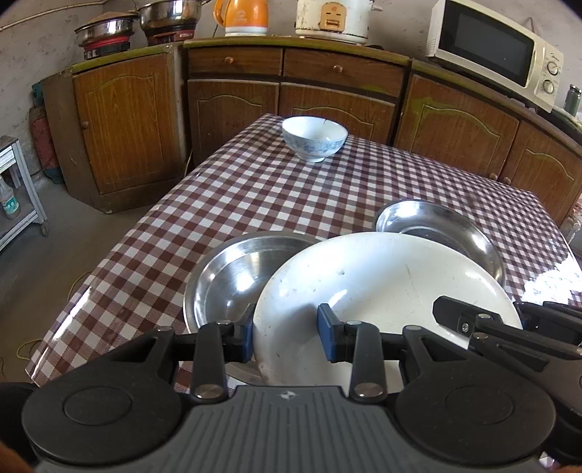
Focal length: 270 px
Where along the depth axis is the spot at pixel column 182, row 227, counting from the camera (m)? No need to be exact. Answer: 0.34 m
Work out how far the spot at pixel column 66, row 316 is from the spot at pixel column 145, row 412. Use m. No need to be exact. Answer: 0.28 m
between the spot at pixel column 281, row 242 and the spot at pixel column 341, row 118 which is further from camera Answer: the spot at pixel column 341, row 118
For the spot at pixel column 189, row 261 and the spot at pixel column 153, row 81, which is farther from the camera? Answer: the spot at pixel column 153, row 81
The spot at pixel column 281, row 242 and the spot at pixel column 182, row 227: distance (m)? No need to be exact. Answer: 0.15 m
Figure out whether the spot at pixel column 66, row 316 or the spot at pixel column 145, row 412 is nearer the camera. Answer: the spot at pixel column 145, row 412
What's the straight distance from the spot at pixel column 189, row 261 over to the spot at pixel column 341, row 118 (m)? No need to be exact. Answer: 0.68 m
